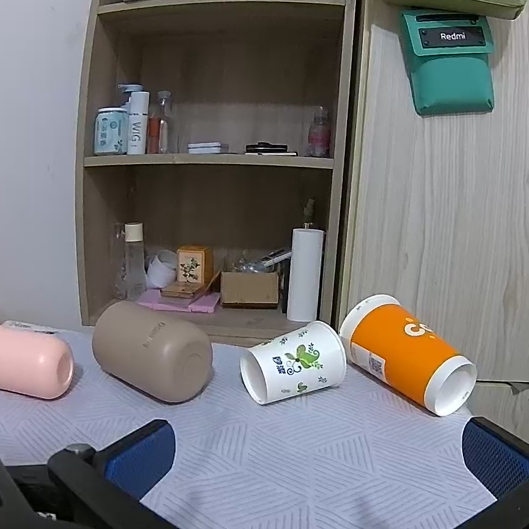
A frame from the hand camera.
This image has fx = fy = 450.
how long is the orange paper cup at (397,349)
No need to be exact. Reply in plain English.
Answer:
close to 152mm
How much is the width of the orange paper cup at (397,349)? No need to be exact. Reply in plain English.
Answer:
Maybe 69mm.
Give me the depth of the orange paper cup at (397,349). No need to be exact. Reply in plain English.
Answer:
The camera is 428mm from the orange paper cup at (397,349).
